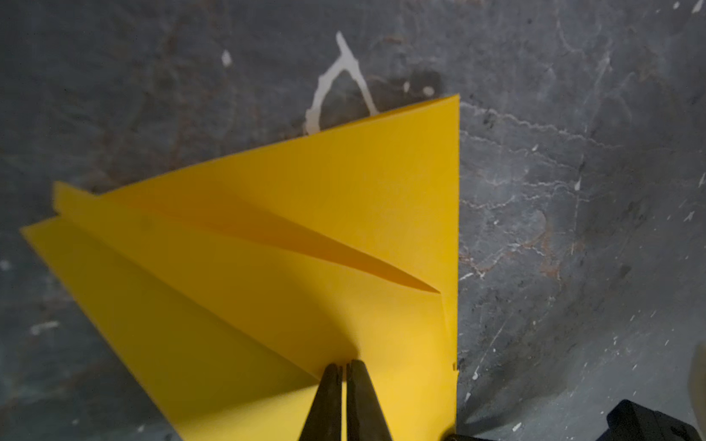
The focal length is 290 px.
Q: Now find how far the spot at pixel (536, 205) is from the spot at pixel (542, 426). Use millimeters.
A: 181
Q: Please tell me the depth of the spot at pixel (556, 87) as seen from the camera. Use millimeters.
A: 98
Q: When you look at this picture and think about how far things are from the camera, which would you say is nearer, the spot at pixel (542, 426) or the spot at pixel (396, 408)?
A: spot at pixel (396, 408)
